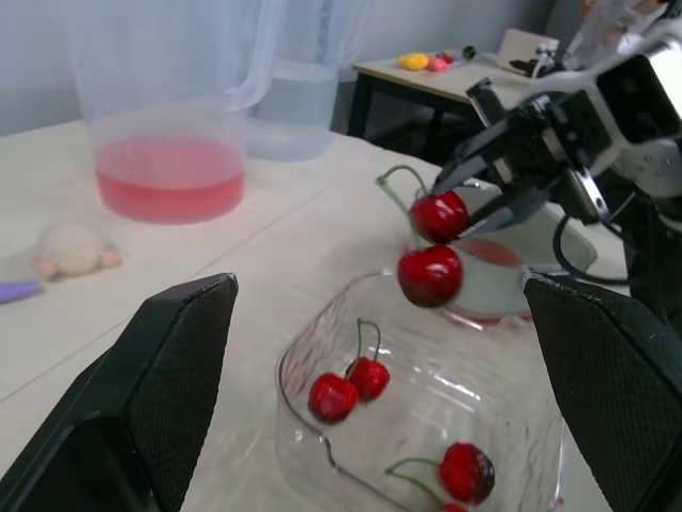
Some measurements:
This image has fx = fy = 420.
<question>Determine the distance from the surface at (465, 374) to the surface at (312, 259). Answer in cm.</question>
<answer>18.8cm.</answer>
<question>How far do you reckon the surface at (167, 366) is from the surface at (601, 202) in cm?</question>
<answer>22.9cm.</answer>
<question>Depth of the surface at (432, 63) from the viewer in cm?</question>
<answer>145.9cm.</answer>
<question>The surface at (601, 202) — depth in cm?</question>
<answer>21.9cm.</answer>
